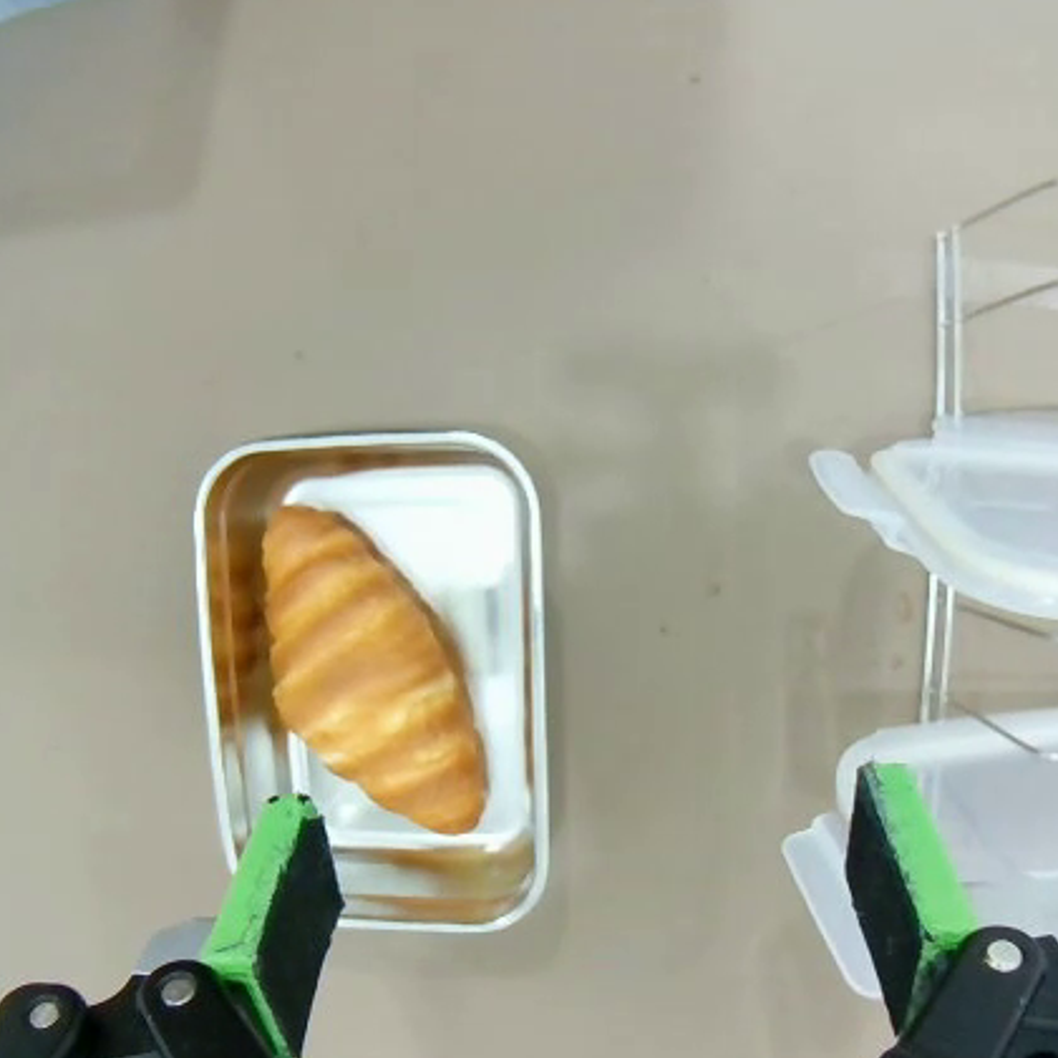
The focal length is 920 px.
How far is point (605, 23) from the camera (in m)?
0.330
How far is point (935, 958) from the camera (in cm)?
9.5
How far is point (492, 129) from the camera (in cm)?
34.0
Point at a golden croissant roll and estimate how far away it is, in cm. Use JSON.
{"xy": [369, 686], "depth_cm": 33.0}
